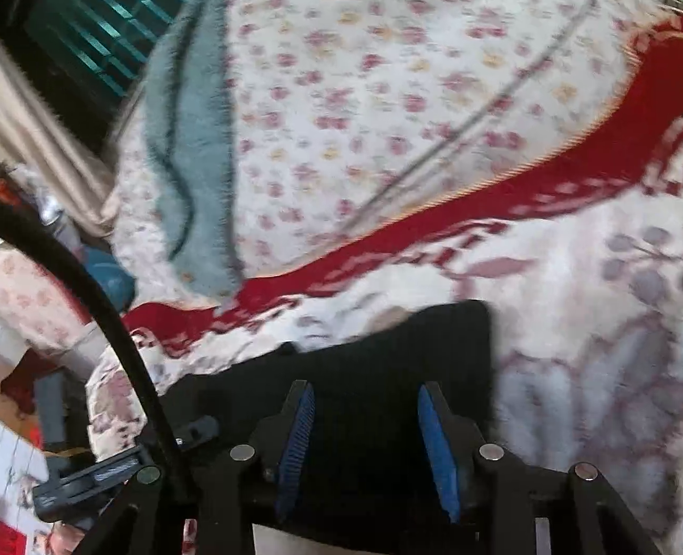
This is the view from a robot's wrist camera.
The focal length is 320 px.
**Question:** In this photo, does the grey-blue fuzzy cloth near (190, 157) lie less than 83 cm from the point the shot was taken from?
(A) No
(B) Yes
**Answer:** B

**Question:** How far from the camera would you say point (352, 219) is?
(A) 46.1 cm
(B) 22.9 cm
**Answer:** A

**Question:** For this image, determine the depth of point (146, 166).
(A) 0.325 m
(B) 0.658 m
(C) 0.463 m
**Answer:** B

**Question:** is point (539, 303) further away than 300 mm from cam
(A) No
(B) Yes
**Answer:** A

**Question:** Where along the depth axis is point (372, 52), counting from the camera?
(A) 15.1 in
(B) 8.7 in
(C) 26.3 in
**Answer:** A

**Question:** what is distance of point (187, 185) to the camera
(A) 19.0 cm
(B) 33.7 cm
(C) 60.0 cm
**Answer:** C

